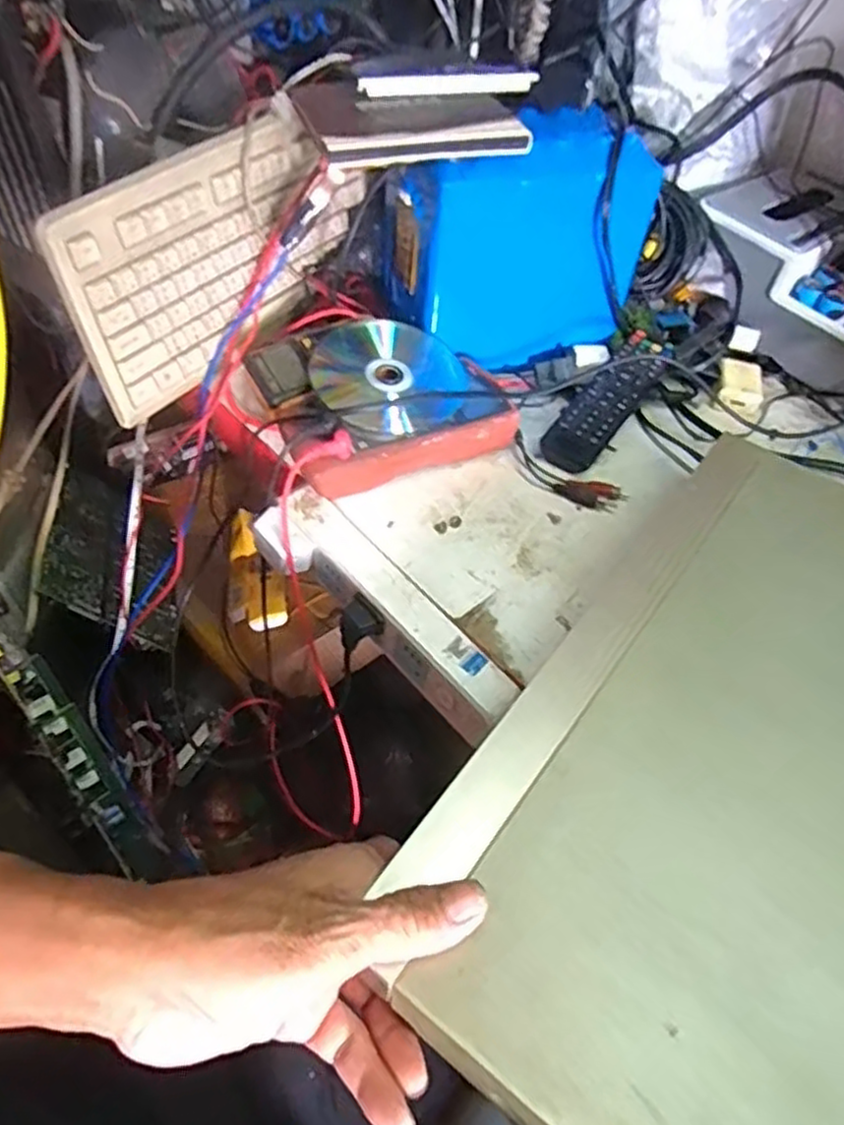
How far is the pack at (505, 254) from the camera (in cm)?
57.6
